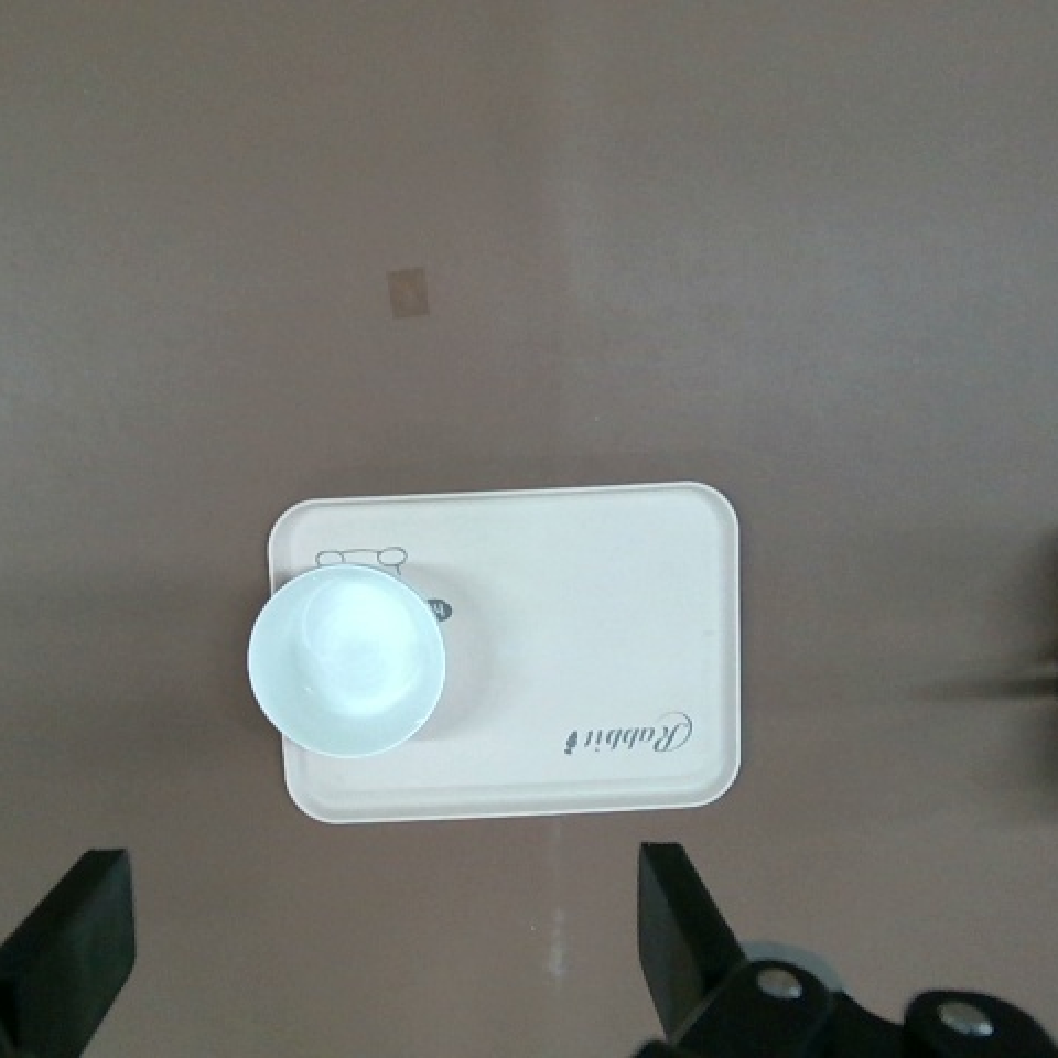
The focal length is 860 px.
[request] Should a person facing the camera turn left to look at the bowl at (351, 662)?
[reply] no
[request] Which side edge of the image is the bowl at (351, 662) not close to, right or left?
[reply] right
